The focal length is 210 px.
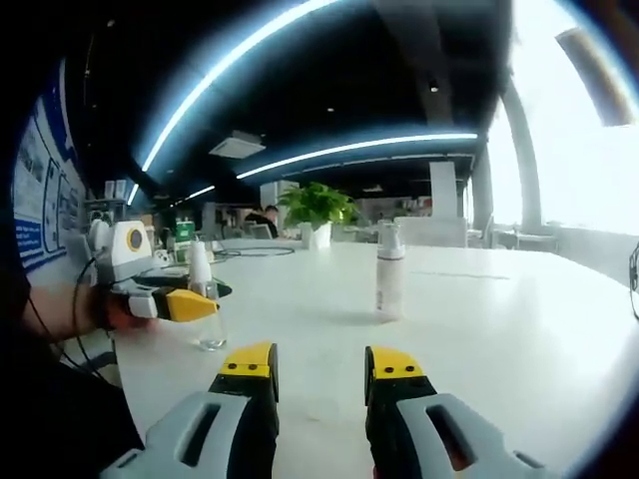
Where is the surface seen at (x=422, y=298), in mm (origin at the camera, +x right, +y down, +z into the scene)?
(153, 85, 317)

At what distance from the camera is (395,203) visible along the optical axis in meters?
5.172

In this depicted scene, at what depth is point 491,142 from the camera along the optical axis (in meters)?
2.629

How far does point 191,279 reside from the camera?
0.578ft

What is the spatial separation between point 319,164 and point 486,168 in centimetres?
379.1

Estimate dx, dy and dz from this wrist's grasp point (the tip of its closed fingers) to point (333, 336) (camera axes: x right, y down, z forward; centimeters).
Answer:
(-0.6, 4.4, 9.3)

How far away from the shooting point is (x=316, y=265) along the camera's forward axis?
0.616 meters

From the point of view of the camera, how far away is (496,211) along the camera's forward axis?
2775mm

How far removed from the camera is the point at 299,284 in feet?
1.412

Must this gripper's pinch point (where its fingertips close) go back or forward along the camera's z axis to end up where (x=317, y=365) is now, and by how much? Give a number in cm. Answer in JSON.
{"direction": "forward", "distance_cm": 4.1}

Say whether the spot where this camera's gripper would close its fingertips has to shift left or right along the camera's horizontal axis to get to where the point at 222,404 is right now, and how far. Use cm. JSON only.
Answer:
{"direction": "left", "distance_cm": 4.6}

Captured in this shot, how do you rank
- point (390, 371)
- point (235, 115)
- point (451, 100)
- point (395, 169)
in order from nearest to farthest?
1. point (390, 371)
2. point (451, 100)
3. point (235, 115)
4. point (395, 169)

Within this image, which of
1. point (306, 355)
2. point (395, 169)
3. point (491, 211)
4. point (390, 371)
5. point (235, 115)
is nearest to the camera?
point (390, 371)

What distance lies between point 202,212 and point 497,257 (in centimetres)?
604.1

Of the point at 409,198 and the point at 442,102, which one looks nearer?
the point at 442,102

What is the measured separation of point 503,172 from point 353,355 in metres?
3.650

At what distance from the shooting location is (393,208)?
5.187 meters

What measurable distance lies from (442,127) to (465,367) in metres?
4.066

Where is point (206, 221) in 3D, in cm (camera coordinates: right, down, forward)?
(-330.7, -69.7, 498.7)

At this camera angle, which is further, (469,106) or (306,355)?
(469,106)

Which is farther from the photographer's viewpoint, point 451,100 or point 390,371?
point 451,100

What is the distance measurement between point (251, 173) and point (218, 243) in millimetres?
4271

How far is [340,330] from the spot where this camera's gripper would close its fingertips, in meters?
0.115

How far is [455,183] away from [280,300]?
538.1cm

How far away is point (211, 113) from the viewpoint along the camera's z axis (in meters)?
2.412

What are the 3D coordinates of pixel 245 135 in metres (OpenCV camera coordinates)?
(-1.558, -2.072, 3.312)

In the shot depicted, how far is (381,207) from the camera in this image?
17.137ft
